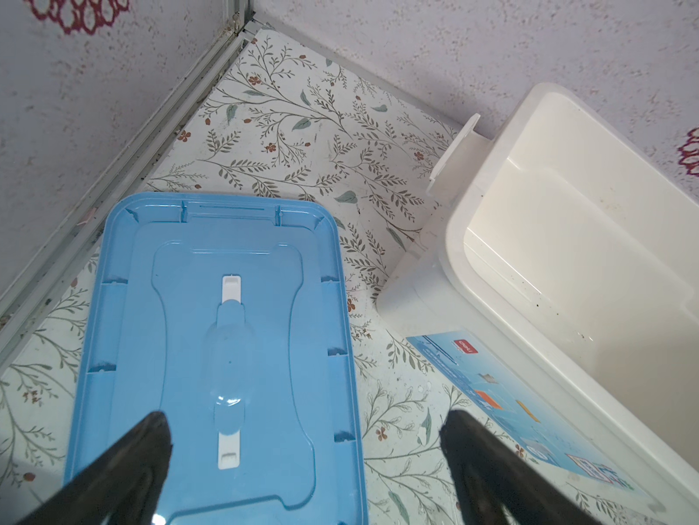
**Distance of the point at x=480, y=291 from the lens?**
The depth is 19.0 centimetres.

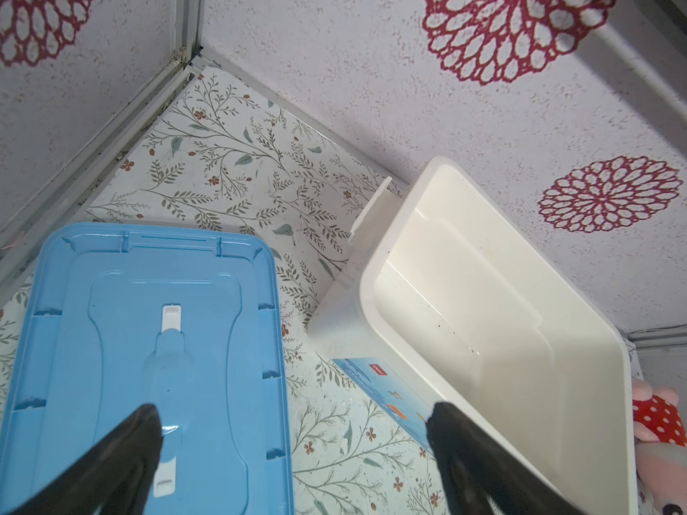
**Distance of the point at x=9, y=299 from the lens?**
The depth is 22.9 centimetres.

